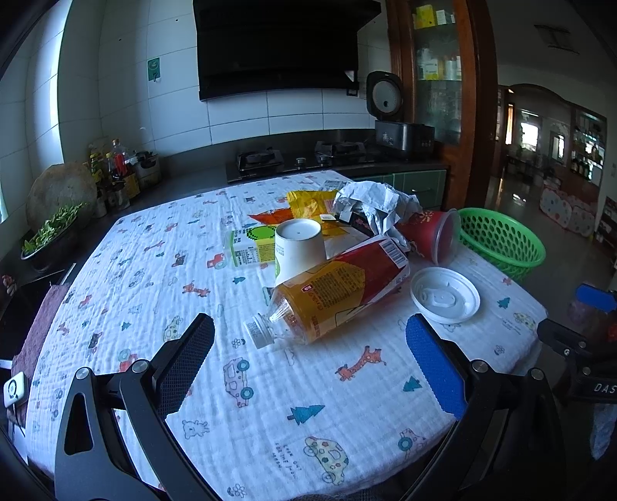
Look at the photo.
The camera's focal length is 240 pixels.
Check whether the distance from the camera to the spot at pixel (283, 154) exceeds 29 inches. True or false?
True
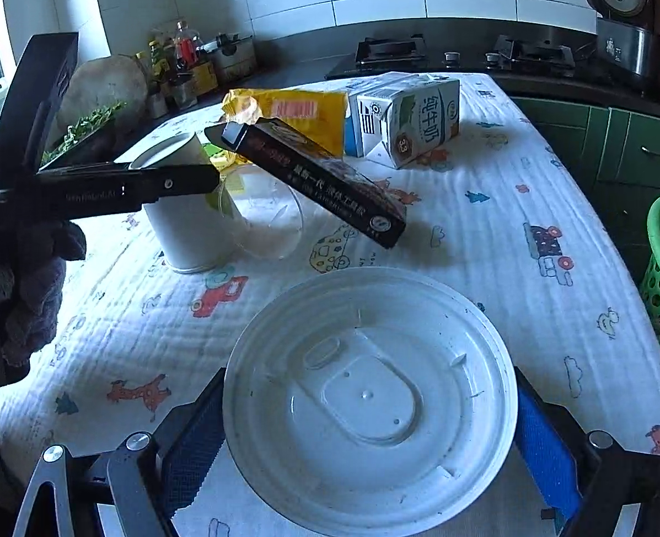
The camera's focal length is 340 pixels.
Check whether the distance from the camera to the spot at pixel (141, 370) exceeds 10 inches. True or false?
False
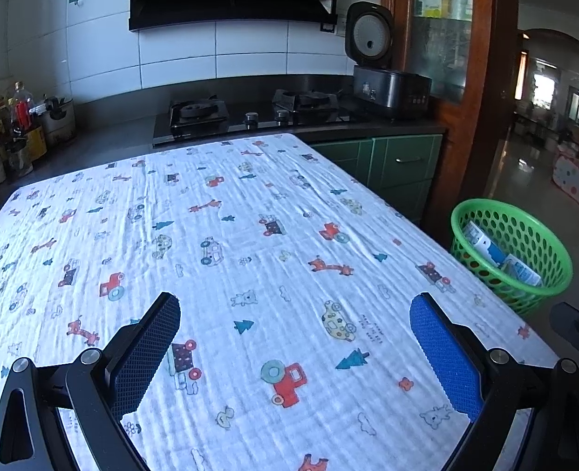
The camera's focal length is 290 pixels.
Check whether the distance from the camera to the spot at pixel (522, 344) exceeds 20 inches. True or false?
False
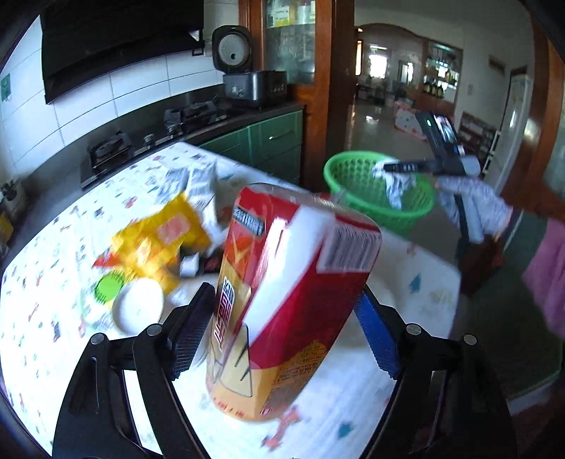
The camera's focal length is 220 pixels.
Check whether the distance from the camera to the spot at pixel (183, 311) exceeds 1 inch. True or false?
True
